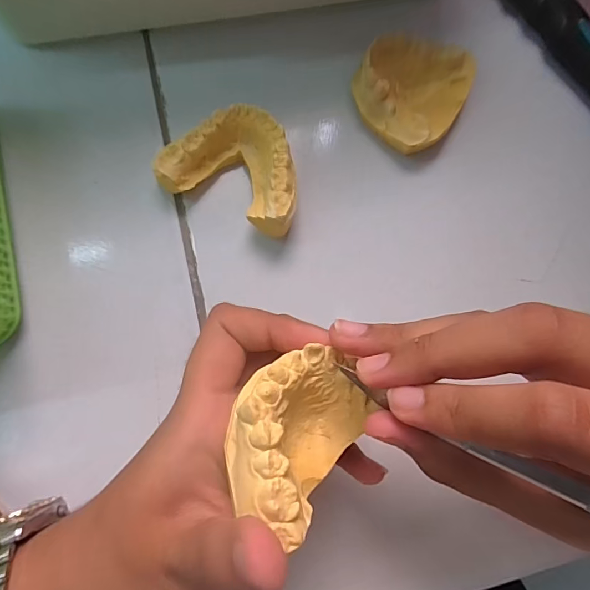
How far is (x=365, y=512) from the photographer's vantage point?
0.208 m

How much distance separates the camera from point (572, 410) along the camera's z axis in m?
0.089

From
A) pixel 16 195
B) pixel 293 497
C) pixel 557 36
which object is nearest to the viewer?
pixel 293 497

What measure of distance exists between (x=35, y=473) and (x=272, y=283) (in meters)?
0.142

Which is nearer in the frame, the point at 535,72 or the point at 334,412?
the point at 334,412

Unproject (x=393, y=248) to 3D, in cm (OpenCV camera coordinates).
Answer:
(5.4, -2.6, 23.3)

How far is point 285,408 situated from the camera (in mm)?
134

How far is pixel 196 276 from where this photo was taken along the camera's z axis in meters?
0.217

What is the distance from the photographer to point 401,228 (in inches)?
9.24

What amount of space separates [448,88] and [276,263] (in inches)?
5.33

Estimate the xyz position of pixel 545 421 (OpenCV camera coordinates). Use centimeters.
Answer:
(5.3, 2.7, 8.9)

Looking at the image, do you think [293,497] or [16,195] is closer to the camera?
[293,497]

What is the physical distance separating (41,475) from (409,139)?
0.243m

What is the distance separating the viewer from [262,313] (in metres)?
0.151

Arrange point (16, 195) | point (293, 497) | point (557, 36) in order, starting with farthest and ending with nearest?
point (557, 36) > point (16, 195) > point (293, 497)

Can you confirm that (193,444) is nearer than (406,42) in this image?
Yes

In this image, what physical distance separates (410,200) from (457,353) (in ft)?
0.469

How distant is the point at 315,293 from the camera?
8.81 inches

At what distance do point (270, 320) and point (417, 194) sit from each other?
13.3cm

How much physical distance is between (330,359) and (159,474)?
0.210ft

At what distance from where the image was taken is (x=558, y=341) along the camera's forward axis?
10.1 cm

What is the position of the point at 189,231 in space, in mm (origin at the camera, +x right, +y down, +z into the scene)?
(-54, -33, 219)

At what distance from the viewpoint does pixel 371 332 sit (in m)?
0.135
